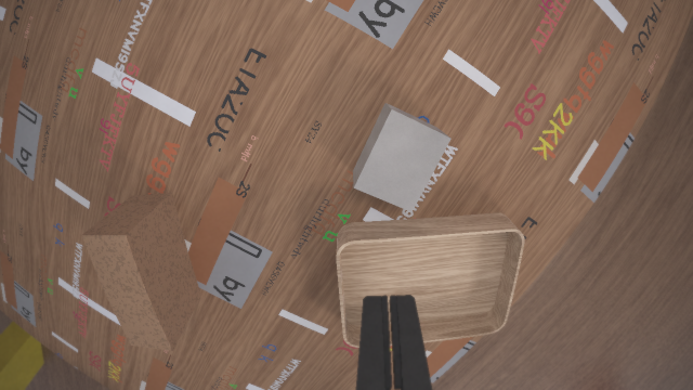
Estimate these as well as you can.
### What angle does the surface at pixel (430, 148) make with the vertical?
90 deg

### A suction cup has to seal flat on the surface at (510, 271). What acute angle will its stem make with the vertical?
89 deg

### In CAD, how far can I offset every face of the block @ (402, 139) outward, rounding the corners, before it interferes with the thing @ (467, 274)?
2 cm

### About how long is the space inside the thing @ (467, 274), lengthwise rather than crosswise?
15 cm

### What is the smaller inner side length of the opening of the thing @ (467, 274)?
11 cm

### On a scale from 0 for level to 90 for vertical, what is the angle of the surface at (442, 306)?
0 deg

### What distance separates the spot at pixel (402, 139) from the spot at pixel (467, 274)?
15 cm

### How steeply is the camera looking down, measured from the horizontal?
68 deg

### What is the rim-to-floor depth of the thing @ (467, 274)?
3 cm

